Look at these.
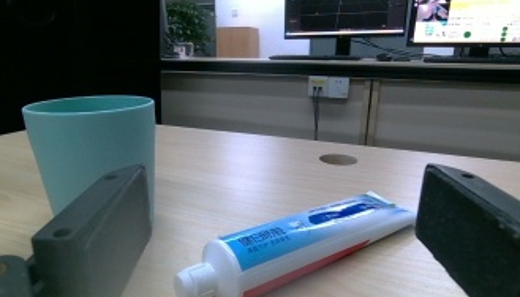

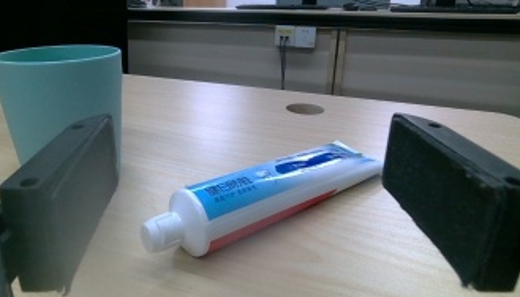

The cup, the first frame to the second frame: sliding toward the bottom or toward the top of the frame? Toward the top.
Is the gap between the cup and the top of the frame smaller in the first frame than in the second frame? No.
